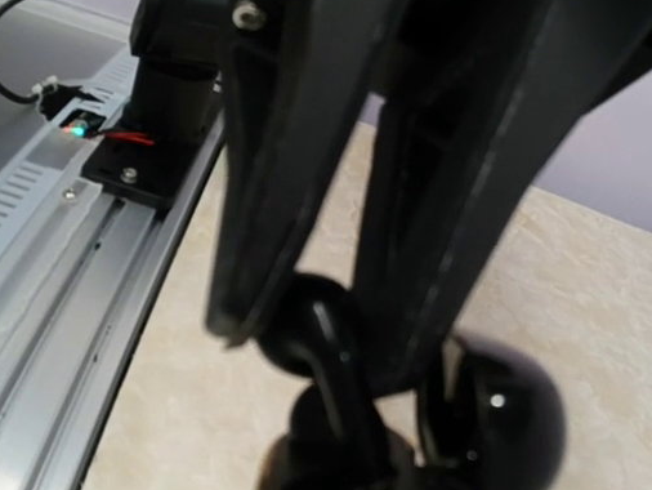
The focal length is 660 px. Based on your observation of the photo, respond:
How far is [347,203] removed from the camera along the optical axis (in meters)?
0.547

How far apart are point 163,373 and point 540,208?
478 millimetres

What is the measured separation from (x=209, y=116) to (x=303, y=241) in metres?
0.481

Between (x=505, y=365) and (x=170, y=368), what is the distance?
0.279 meters

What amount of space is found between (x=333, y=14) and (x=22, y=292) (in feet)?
1.050

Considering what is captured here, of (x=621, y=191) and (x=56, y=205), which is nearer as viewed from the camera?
(x=56, y=205)

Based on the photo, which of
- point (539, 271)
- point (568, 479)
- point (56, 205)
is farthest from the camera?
point (539, 271)

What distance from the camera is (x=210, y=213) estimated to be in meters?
0.469

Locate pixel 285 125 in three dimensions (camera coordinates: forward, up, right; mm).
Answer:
(79, 15, -5)

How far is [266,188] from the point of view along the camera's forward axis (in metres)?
0.079

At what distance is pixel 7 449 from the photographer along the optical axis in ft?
0.892

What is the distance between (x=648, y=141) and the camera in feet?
2.427

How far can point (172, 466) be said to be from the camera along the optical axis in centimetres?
29.8

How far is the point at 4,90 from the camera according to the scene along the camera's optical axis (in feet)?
1.497

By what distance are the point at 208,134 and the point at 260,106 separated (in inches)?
17.49

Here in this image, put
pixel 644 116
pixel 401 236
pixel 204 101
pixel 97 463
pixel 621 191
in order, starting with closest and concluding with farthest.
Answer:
pixel 401 236
pixel 97 463
pixel 204 101
pixel 644 116
pixel 621 191

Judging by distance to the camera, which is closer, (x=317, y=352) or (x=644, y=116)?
(x=317, y=352)

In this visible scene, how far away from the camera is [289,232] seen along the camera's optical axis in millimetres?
80

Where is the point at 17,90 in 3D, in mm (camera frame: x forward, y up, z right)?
(507, 127, -255)

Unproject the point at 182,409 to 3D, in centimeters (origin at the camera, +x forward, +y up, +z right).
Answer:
(32.6, -8.4, -7.3)

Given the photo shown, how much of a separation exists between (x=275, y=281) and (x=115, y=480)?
0.797 ft

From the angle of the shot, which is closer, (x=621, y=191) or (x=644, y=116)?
(x=644, y=116)

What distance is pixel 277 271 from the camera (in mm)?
80
